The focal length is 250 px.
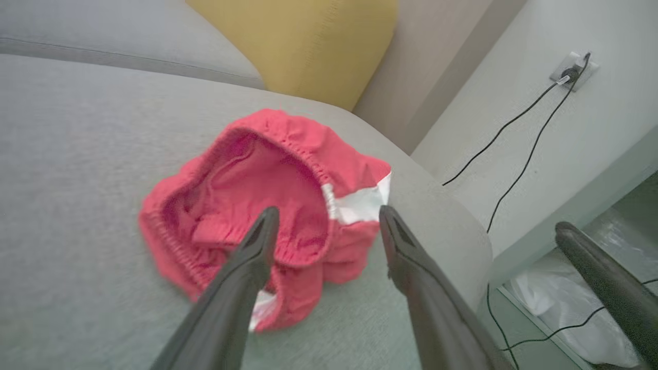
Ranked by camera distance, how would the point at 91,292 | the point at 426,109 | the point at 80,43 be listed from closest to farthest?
the point at 91,292, the point at 80,43, the point at 426,109

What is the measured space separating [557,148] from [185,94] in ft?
3.339

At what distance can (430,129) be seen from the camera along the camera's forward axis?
97.8cm

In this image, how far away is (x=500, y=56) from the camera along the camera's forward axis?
0.812m

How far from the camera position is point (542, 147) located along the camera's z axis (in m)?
0.796

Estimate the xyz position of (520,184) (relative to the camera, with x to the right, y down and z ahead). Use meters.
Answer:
(0.658, -0.040, 0.849)

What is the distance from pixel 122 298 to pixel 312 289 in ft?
0.332

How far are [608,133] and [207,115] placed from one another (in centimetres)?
104.8

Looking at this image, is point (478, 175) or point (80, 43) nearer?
point (80, 43)

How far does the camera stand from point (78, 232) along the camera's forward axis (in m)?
0.134

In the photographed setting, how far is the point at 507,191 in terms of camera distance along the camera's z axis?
2.867 ft

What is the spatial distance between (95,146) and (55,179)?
0.041 metres

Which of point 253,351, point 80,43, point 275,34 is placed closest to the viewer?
point 253,351

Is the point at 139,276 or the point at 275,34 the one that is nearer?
the point at 139,276

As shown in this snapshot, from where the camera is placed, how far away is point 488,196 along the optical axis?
0.905m

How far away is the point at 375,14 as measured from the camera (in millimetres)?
683

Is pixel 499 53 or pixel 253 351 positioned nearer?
pixel 253 351

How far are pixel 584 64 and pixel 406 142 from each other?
55.2cm

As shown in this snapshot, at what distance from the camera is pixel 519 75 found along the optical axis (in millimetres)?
792

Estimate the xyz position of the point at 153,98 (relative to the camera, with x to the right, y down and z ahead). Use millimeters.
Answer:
(-184, -102, 257)

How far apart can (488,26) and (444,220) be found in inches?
25.89

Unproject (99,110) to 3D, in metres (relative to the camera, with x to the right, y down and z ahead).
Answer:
(-0.196, -0.073, 0.205)

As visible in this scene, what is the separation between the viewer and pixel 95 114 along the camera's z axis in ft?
0.655
